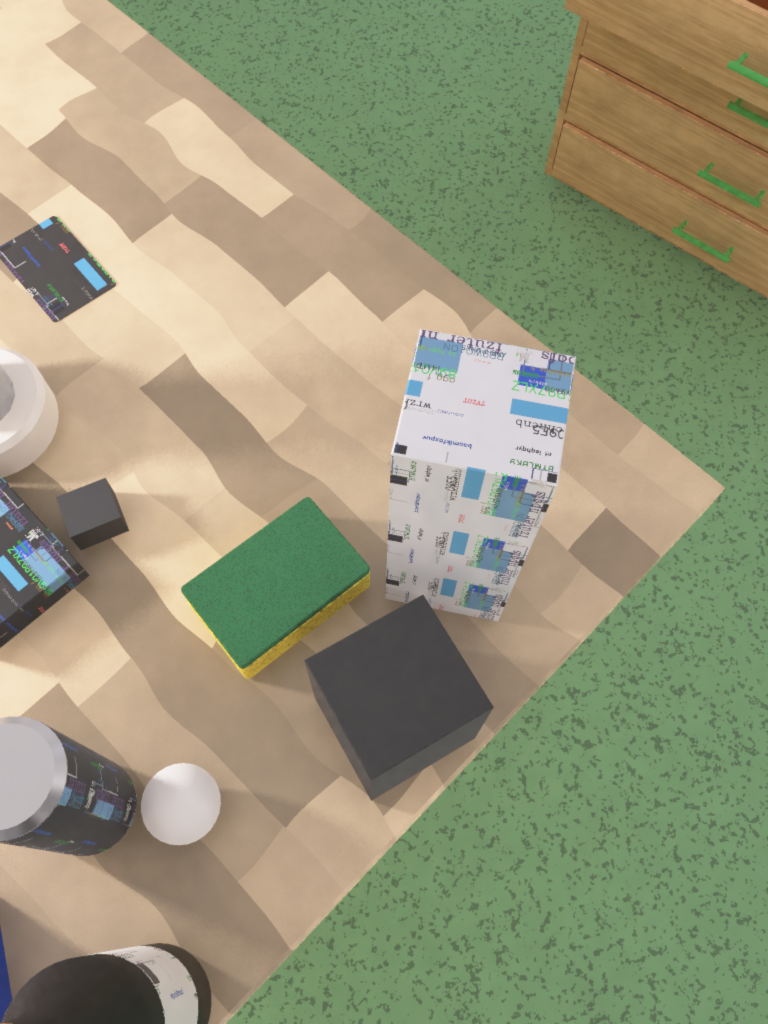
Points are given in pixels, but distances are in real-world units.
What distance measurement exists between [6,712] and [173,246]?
35.6cm

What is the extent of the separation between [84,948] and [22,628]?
18.7 centimetres

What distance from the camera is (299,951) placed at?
1.26 meters

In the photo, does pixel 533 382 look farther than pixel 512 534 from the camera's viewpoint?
No

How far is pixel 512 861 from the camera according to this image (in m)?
1.31

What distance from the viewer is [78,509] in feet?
1.83

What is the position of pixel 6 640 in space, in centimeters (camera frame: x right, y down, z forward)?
(-23.1, 7.9, 54.3)

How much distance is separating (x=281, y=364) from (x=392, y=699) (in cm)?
28.4

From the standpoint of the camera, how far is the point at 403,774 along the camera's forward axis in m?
0.48

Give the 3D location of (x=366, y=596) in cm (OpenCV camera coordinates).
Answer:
(-1.1, 5.3, 56.1)

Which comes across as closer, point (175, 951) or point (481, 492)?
point (481, 492)

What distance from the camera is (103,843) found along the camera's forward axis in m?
0.48

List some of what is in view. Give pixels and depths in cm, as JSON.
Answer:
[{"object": "ball", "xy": [180, 804], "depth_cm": 46.9}, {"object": "card", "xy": [55, 268], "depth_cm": 66.0}]

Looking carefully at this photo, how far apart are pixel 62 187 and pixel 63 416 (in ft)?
0.68

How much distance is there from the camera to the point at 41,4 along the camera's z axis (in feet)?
2.55

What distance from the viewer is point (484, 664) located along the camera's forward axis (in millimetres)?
544

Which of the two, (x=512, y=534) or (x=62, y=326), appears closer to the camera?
(x=512, y=534)

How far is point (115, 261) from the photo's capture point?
0.67m
